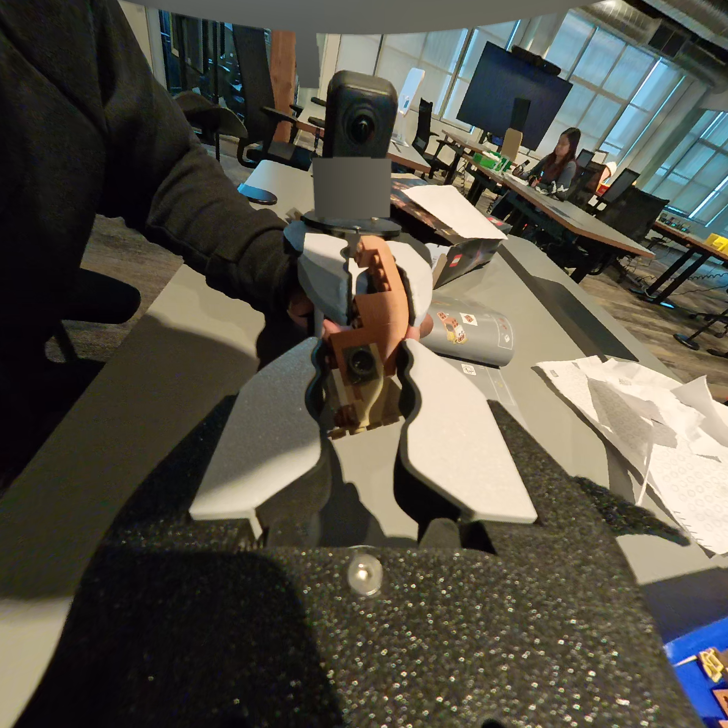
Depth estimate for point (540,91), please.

Roughly 433.3cm.

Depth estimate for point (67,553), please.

Roughly 14.9cm.

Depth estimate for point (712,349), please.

Roughly 319.4cm.

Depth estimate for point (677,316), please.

Roughly 381.3cm.

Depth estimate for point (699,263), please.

Roughly 349.4cm.

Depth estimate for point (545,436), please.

Roughly 31.0cm.

